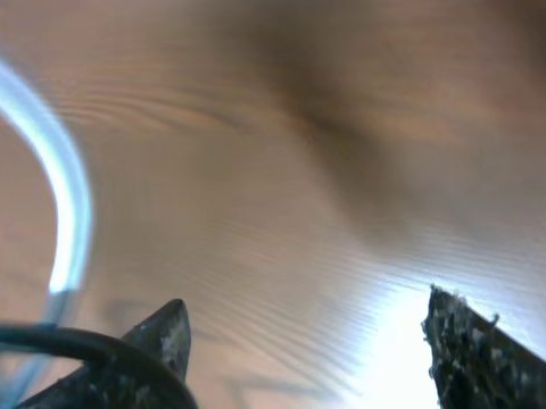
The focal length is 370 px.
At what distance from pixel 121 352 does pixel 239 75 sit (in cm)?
26.5

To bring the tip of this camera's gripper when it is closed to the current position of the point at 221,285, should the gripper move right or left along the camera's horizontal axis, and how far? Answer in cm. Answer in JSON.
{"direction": "left", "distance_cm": 5.1}

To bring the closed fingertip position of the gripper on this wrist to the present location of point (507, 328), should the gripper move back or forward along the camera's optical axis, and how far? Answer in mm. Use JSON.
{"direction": "forward", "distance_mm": 87}

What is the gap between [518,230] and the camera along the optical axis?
17.7cm

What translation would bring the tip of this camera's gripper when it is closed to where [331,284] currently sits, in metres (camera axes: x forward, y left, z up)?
(0.155, -0.033, -0.020)

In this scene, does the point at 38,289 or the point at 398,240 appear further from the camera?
the point at 38,289

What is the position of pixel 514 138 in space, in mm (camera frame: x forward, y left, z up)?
(177, -123, 34)

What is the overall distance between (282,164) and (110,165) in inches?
9.84

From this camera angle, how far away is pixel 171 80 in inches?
14.12

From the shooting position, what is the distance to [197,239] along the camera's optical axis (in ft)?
1.111

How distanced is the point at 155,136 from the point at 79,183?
0.173 m

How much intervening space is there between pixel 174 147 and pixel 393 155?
21.7cm

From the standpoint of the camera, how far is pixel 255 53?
11.38 inches

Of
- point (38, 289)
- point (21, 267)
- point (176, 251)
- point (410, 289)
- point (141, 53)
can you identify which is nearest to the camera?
point (410, 289)

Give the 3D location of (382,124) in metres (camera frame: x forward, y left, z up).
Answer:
(0.223, -0.068, 0.049)

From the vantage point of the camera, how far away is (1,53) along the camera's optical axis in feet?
2.162

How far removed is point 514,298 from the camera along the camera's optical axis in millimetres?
179

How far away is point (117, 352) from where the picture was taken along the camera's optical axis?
7.2cm

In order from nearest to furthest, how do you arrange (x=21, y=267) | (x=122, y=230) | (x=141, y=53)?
(x=141, y=53), (x=122, y=230), (x=21, y=267)

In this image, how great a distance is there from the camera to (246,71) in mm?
295

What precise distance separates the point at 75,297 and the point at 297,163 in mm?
392

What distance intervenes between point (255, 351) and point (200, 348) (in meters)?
0.068

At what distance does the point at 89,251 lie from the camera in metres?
0.472

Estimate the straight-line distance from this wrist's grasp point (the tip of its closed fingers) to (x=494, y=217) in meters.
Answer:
0.144

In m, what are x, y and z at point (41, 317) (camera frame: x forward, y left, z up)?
(0.576, 0.344, -0.169)

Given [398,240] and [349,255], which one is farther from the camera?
[349,255]

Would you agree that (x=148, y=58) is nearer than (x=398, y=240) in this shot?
No
